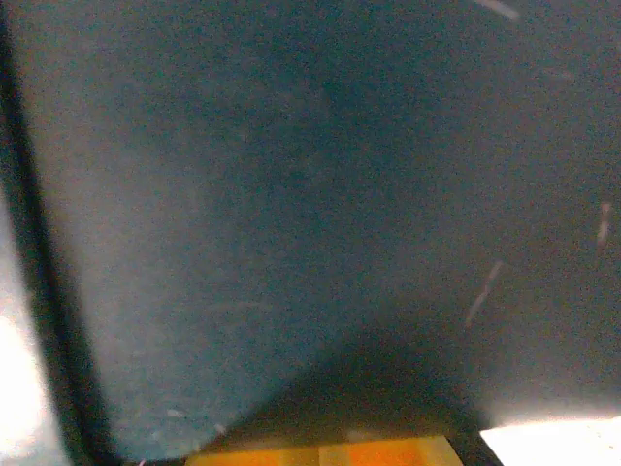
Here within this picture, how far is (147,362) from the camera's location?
0.054 m

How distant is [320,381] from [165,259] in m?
0.028

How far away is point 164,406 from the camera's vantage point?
0.056 meters

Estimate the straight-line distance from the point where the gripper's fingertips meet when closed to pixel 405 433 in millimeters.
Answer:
37

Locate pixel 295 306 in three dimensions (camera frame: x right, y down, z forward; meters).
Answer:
(-0.002, 0.010, 0.051)

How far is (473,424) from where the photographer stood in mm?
60

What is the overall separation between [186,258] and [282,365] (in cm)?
2.0

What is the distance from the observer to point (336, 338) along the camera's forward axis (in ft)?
0.172

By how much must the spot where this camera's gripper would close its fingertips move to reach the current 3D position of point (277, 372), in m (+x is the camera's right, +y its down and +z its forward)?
(-0.006, -0.015, -0.038)

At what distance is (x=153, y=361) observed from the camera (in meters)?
0.054

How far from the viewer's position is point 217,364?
5.4cm

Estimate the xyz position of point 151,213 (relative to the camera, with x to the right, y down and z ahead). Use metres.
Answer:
(-0.020, -0.002, 0.048)

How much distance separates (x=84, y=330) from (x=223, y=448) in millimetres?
27

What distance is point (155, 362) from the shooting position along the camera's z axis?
0.179 feet

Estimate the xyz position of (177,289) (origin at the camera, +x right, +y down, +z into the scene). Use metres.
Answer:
(-0.019, 0.008, 0.052)

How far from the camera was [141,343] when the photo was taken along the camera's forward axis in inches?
2.10

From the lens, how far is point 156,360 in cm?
5.4

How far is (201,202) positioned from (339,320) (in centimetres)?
2.4
